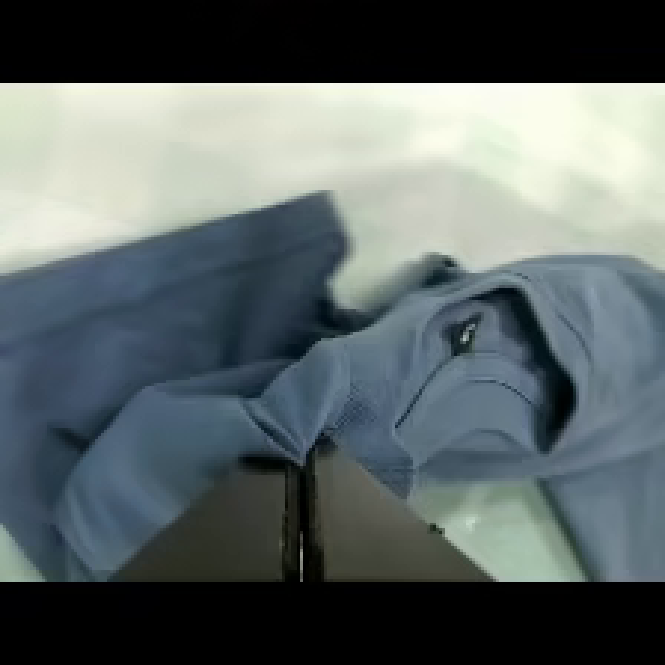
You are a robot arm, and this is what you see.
The camera is separated from the spot at (574,247) by 42 cm.
The depth of the spot at (307,304) is 30 cm.
The camera is separated from the spot at (345,149) by 32 cm.
Seen from the camera, the spot at (618,247) lies at a depth of 44 cm.
